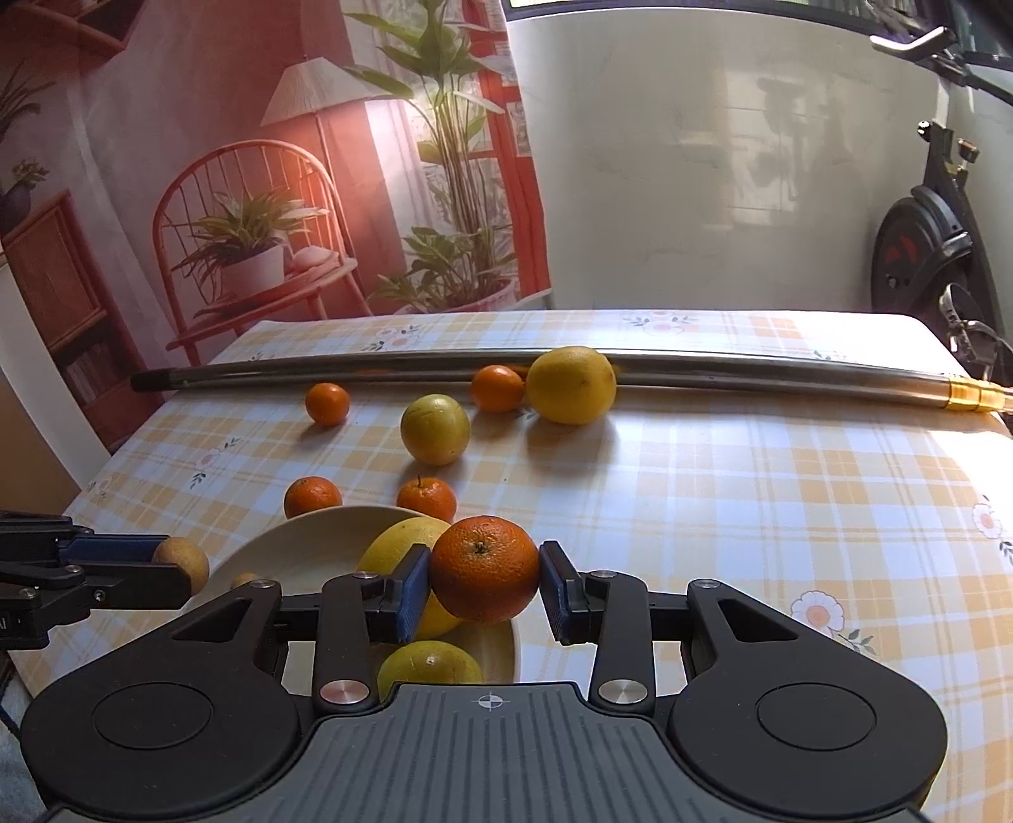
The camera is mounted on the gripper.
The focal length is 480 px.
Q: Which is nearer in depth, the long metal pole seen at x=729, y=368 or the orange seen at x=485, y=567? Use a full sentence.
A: In the comparison between the long metal pole seen at x=729, y=368 and the orange seen at x=485, y=567, the closer to the camera is the orange.
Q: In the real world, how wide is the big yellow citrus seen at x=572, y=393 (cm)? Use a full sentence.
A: The true width of the big yellow citrus seen at x=572, y=393 is 6.3 cm.
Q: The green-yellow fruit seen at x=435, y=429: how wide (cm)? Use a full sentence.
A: The width across the green-yellow fruit seen at x=435, y=429 works out to 4.6 cm.
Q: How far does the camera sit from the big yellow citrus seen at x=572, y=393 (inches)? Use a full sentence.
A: From where the picture was taken, the big yellow citrus seen at x=572, y=393 is about 11.8 in away.
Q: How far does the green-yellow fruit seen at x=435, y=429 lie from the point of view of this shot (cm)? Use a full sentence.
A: The camera sees the green-yellow fruit seen at x=435, y=429 at a depth of 30.0 cm.
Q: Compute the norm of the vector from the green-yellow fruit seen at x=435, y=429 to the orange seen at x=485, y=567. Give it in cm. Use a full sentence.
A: A string stretched from the green-yellow fruit seen at x=435, y=429 to the orange seen at x=485, y=567 would measure 18.0 cm.
